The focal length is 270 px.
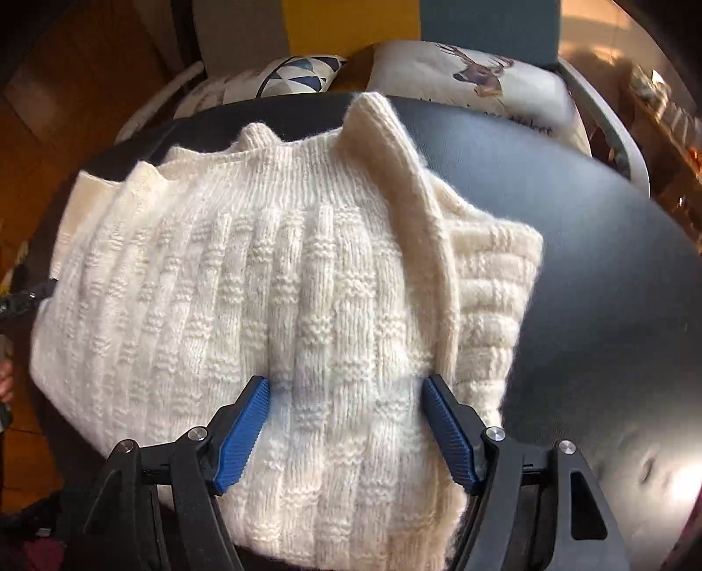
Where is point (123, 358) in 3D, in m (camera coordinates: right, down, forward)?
(-0.139, 0.032, 0.126)

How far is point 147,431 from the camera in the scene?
0.105 metres

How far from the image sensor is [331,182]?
0.153 meters

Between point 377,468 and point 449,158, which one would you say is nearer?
point 377,468

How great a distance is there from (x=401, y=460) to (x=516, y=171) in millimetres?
223

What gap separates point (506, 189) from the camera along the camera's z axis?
165 mm

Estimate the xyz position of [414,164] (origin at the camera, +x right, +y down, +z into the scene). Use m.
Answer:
(0.038, -0.077, 0.128)

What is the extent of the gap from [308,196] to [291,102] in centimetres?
20.6

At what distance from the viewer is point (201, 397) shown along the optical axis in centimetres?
11.6

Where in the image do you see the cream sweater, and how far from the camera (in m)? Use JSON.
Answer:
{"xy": [272, 281], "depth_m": 0.136}

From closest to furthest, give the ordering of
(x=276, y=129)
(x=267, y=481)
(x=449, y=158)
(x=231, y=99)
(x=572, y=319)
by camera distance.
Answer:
(x=267, y=481) → (x=572, y=319) → (x=449, y=158) → (x=276, y=129) → (x=231, y=99)

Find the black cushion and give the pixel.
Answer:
(614, 272)

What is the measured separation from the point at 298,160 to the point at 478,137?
6.34 inches

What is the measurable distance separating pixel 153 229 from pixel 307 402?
0.184 m

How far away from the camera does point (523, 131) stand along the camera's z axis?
18.3 centimetres

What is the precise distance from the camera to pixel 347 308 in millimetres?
126

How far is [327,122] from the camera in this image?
22.1cm

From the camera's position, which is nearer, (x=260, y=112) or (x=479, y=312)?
(x=479, y=312)

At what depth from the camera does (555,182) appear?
0.161 m
